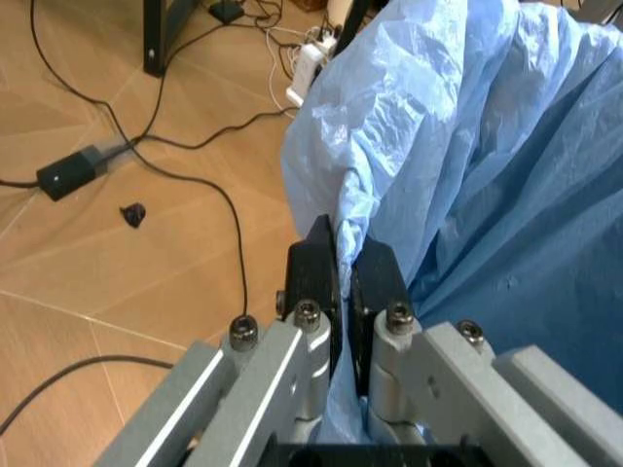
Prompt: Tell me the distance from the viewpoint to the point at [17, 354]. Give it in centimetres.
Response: About 52 centimetres

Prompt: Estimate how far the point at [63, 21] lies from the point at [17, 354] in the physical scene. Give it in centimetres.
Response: About 86 centimetres

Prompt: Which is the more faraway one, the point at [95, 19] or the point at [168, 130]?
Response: The point at [95, 19]

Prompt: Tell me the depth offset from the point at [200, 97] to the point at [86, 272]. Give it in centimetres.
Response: About -41 centimetres

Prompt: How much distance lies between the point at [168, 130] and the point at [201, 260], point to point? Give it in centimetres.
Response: About 36 centimetres

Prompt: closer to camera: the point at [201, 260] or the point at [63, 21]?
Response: The point at [201, 260]

